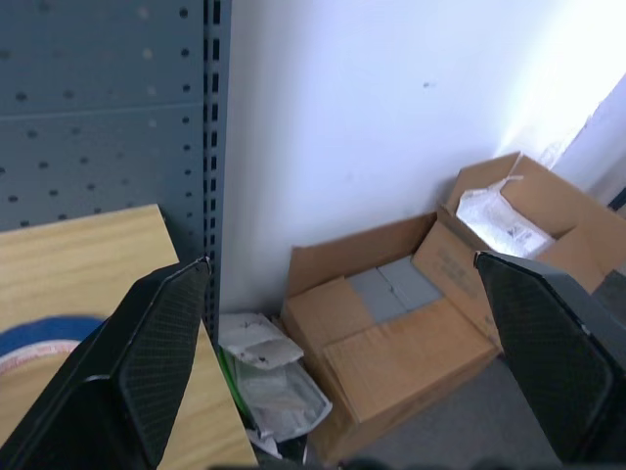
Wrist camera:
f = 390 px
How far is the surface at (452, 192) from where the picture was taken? 93 cm.
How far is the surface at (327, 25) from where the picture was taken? 49 cm.
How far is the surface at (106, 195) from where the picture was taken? 36 cm.
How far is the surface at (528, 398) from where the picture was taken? 8 cm.
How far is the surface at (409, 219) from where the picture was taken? 95 cm.
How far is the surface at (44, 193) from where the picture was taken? 32 cm.
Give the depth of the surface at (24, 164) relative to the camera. 30 cm.
